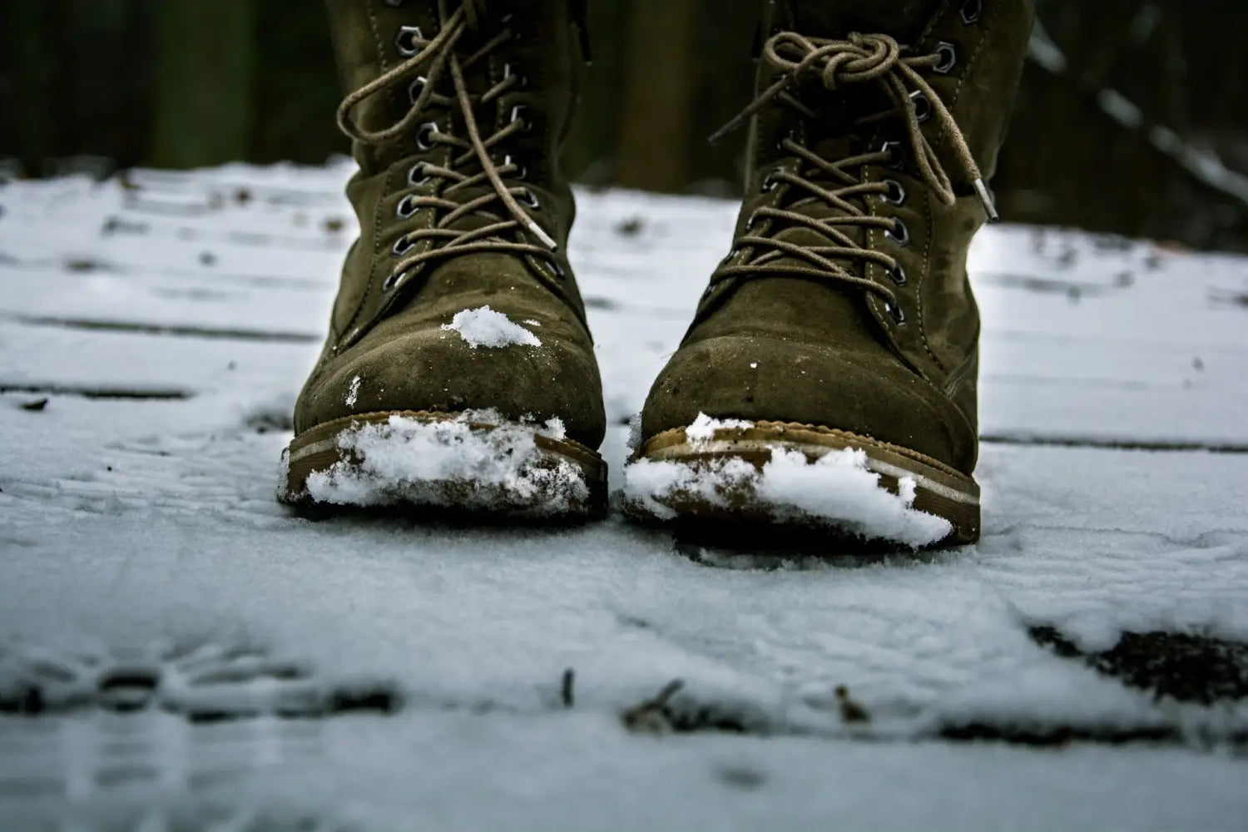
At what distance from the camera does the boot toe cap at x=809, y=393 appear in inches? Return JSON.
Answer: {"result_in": 17.7}
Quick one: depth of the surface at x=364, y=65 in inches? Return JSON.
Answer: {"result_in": 21.2}
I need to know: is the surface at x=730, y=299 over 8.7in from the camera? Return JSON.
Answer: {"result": true}
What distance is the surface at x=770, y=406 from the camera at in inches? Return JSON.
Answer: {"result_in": 17.6}
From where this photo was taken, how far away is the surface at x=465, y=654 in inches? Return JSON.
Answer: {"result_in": 14.9}
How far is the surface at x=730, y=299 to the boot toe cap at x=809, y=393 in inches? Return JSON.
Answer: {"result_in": 2.6}
